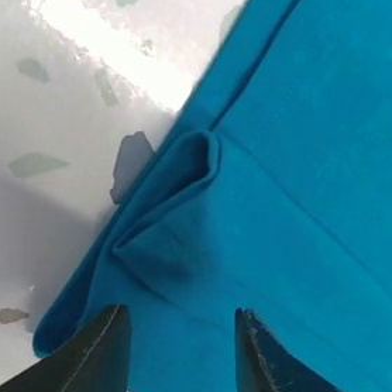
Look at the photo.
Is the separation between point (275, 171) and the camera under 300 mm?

yes

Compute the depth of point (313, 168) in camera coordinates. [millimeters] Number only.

188

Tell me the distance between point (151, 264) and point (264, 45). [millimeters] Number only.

75

